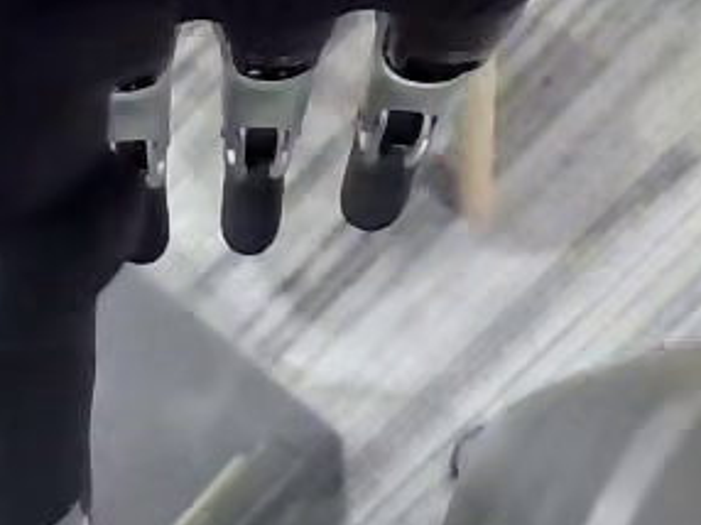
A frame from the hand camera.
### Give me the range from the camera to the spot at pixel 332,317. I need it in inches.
23.8

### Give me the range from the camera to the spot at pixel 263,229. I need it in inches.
7.6

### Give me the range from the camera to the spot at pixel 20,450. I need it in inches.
2.2

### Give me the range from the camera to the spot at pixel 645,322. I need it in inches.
23.3

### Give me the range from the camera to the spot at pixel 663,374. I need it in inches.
5.0

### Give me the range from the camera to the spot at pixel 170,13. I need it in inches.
2.4

